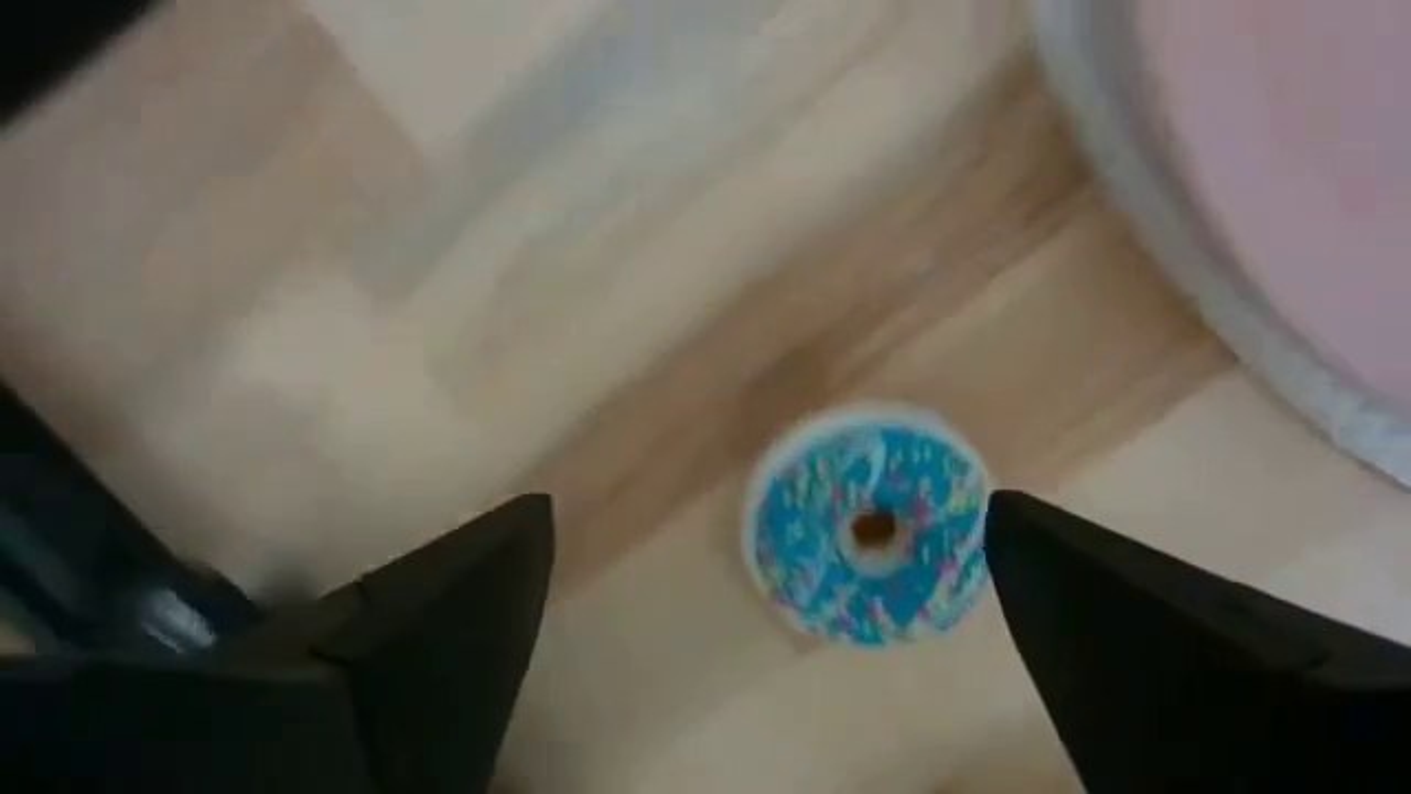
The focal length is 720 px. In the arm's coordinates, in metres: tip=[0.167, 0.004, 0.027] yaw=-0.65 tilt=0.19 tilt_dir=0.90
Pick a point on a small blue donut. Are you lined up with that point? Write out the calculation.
Small blue donut: pixel (874, 583)
Where the gripper would land: (763, 478)
Error right in the picture ≈ 0.022 m
Error up in the picture ≈ -0.021 m
Picture right, in the arm's axes = (cos(yaw), sin(yaw)) = (cos(-0.65), sin(-0.65)) = (0.796, -0.605)
Picture up, in the arm's axes = (-sin(yaw), cos(yaw)) = (0.605, 0.796)
Move = error right * picture right + error up * picture up = 0.022 * (0.796, -0.605) + (-0.021) * (0.605, 0.796) = (0.005, -0.030) m
New position = tip + move = (0.167, 0.004) + (0.005, -0.030) = (0.172, -0.026) m
Distance to move = sqrt(0.005^2 + (-0.030)^2) = 0.030 m
Lined up (within 0.02 m)? 0.030 >= 0.02, so no
